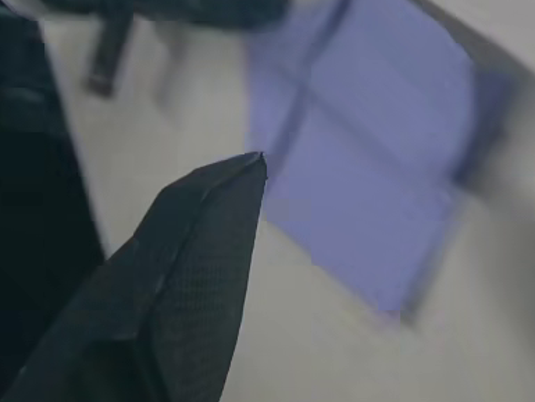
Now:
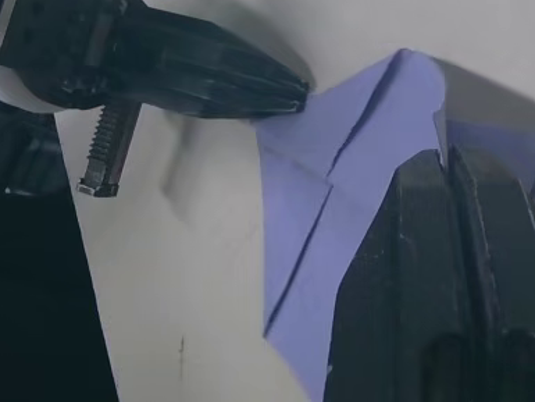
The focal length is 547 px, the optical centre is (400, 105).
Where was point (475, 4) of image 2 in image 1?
out of view
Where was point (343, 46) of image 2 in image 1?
out of view
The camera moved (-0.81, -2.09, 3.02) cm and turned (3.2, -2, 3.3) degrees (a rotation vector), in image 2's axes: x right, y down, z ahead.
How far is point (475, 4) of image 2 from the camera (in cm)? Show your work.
Match in image 1: out of view, so can't triangulate
Estimated depth ≈ 15.3 cm
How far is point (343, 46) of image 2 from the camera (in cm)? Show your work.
Match in image 1: out of view, so can't triangulate
Estimated depth ≈ 18.8 cm
